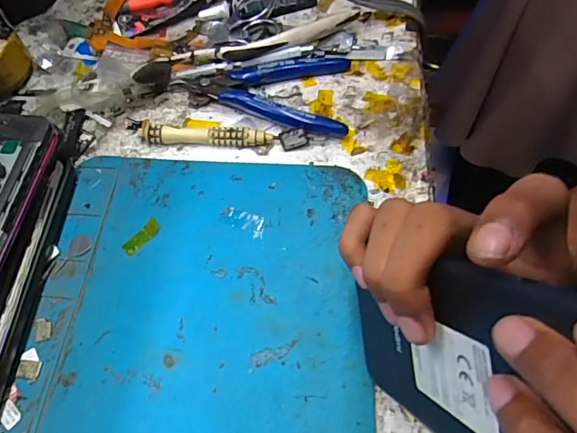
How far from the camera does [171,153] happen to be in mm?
311

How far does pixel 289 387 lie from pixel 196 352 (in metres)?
0.052

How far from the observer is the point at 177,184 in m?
0.296

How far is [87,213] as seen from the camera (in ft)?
0.930

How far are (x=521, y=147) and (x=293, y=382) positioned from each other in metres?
0.653

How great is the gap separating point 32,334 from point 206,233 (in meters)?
0.112

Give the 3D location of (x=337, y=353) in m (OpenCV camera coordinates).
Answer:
(0.024, 0.070, 0.244)

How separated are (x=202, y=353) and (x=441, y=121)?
28.81 inches

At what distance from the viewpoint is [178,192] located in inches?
11.53

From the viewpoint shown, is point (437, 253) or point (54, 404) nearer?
point (437, 253)

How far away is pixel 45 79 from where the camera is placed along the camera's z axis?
343 mm

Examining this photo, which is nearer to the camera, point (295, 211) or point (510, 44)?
point (295, 211)

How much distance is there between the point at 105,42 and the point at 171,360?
261 millimetres

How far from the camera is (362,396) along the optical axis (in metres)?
0.234

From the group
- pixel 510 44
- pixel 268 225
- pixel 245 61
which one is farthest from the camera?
pixel 510 44

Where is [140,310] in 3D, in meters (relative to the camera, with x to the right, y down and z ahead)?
(-0.084, 0.053, 0.253)

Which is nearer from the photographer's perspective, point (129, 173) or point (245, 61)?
point (129, 173)

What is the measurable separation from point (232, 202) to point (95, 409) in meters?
0.137

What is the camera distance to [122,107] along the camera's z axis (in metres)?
0.328

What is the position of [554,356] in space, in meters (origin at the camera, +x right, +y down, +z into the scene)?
(0.060, 0.032, 0.112)

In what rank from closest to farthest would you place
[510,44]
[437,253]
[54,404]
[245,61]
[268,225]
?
[437,253], [54,404], [268,225], [245,61], [510,44]

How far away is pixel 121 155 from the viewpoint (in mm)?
310

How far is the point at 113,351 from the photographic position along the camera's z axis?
0.241 metres
